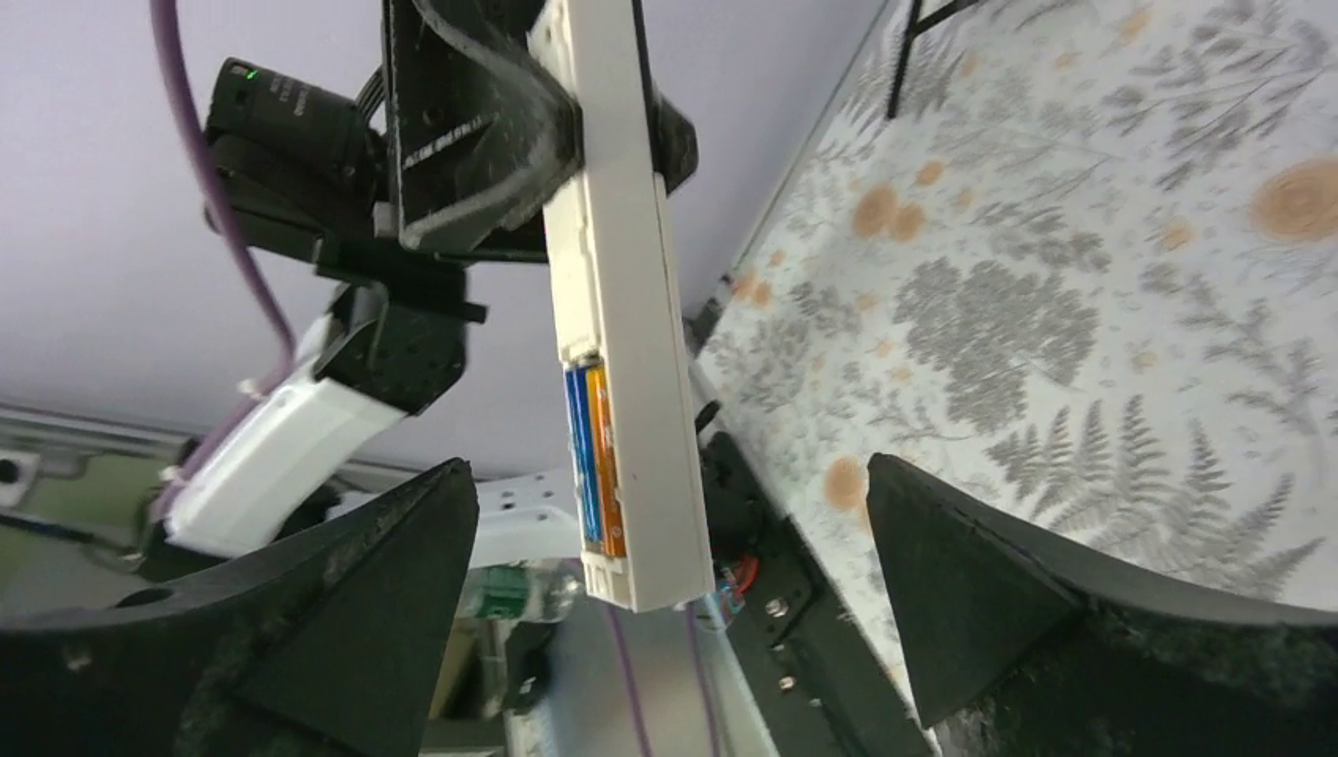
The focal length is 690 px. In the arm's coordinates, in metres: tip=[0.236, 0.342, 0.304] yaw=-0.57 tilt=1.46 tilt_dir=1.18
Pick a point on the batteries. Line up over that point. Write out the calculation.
Batteries: pixel (592, 458)
Spot straight below the gripper: (676, 470)
Offset right in the image ≈ -0.017 m
Offset up in the image ≈ 0.006 m
Image right, in the arm's axes = (cos(yaw), sin(yaw)) = (cos(-0.57), sin(-0.57)) = (0.842, -0.540)
Image up, in the arm's axes = (-sin(yaw), cos(yaw)) = (0.540, 0.842)
Move = offset right * image right + offset up * image up = -0.017 * (0.842, -0.540) + 0.006 * (0.540, 0.842) = (-0.011, 0.014) m
Target = tip + move = (0.236, 0.342) + (-0.011, 0.014) = (0.225, 0.356) m
Distance to move = sqrt((-0.011)^2 + 0.014^2) = 0.018 m
Already lined up (within 0.02 m)? 0.018 < 0.02, so yes
